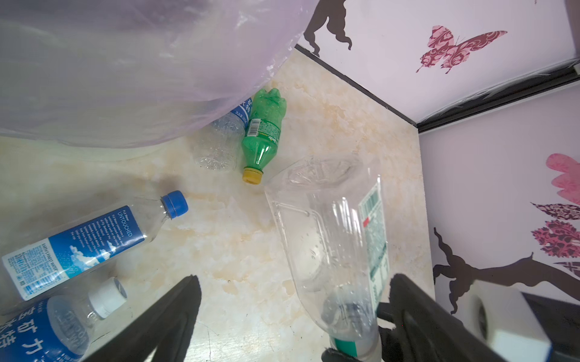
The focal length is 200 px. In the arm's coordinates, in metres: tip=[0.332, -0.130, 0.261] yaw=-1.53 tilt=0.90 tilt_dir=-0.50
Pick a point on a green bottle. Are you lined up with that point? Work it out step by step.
Green bottle: at (269, 111)
Spot straight below the gripper: (196, 251)
Gap right in the image: about 0.079 m
Gap up in the image: about 0.211 m
Image right, in the arm's axes = (cos(yaw), sin(yaw)) = (cos(-1.53), sin(-1.53)) = (0.041, -0.999)
Image up, in the arm's axes = (-sin(yaw), cos(yaw)) = (0.999, 0.041)
Move = gap right * image right + gap up * image up = 0.079 * (0.041, -0.999) + 0.211 * (0.999, 0.041) = (0.214, -0.070) m
New position = tip + move = (0.332, -0.130) + (0.214, -0.070) = (0.546, -0.200) m
Length of the move = sqrt(0.214^2 + (-0.070)^2) = 0.225 m
Lined up (within 0.02 m)? 0.225 >= 0.02, so no
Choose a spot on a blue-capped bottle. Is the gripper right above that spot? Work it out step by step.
Blue-capped bottle: at (77, 240)
Spot straight below the gripper: (196, 251)
Gap right in the image: about -0.116 m
Gap up in the image: about 0.018 m
Image right, in the arm's axes = (cos(yaw), sin(yaw)) = (cos(-1.53), sin(-1.53)) = (0.041, -0.999)
Image up, in the arm's axes = (-sin(yaw), cos(yaw)) = (0.999, 0.041)
Move = gap right * image right + gap up * image up = -0.116 * (0.041, -0.999) + 0.018 * (0.999, 0.041) = (0.013, 0.117) m
New position = tip + move = (0.332, -0.130) + (0.013, 0.117) = (0.345, -0.013) m
Length of the move = sqrt(0.013^2 + 0.117^2) = 0.118 m
Lined up (within 0.02 m)? 0.118 >= 0.02, so no
